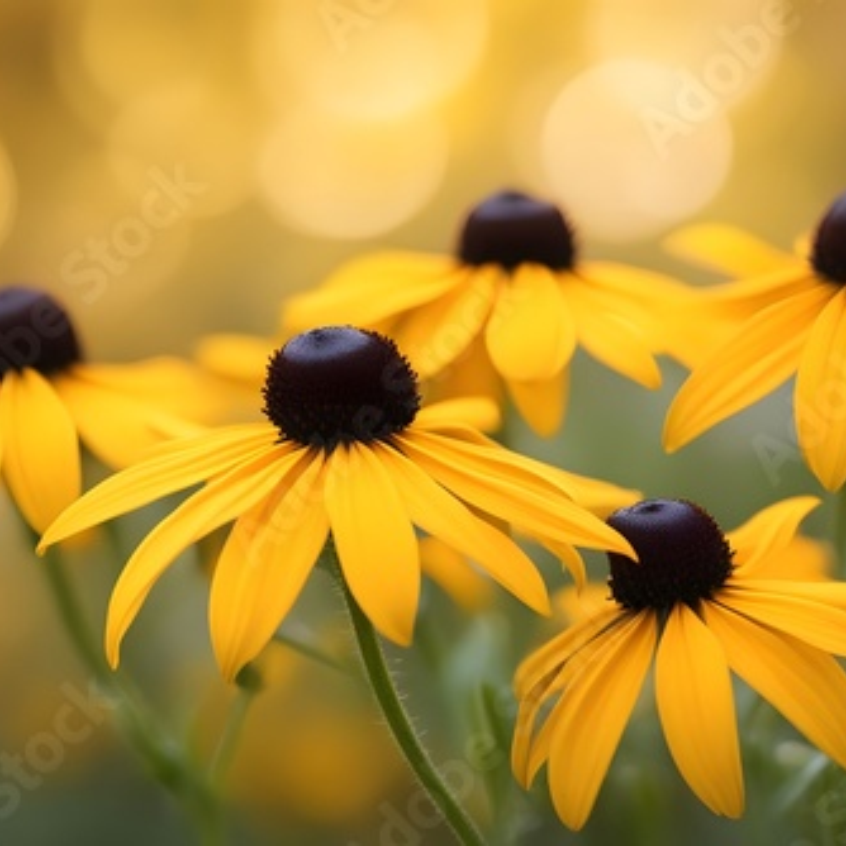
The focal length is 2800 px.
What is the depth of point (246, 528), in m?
0.32
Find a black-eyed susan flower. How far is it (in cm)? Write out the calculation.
Location: (340, 495)
Edge pixels: (46, 535), (599, 485)
Size in the image = √((599 - 46)² + (535 - 485)²) = 555 px
Real size ≈ 6.5 cm
Distance from the camera = focal length · real size / size in the image = 2800 · 6.5 / 555 = 32.8 cm
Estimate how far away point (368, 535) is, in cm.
31.4
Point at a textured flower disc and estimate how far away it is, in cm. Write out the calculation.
Location: (340, 388)
Edge pixels: (264, 388), (416, 388)
Size in the image = 416 - 264 = 152 px
Real size ≈ 1.8 cm
Distance from the camera = focal length · real size / size in the image = 2800 · 1.8 / 152 = 33.2 cm
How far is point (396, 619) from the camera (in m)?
0.30
